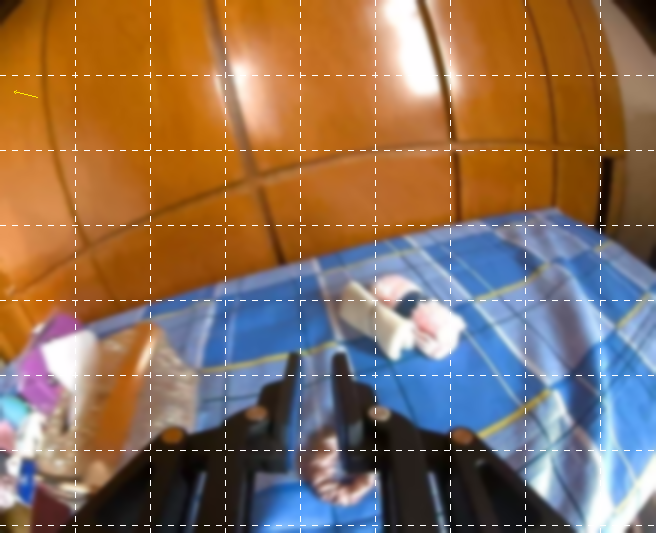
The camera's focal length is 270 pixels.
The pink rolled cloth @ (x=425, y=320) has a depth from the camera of 25.6 centimeters.
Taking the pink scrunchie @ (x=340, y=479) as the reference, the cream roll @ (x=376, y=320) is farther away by 11.9 centimeters.
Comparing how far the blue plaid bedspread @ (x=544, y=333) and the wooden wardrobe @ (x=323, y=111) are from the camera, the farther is the wooden wardrobe.
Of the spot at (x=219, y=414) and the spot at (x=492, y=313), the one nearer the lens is the spot at (x=219, y=414).
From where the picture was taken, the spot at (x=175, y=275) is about 46.6 centimeters away.
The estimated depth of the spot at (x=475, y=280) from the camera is 34.2 centimeters.
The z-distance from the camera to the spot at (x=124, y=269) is 43.3 centimeters.
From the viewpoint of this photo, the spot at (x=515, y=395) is 18.3 centimeters away.
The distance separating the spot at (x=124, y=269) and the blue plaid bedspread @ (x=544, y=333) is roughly 68.6 centimeters.
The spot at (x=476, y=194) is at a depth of 52.1 centimeters.
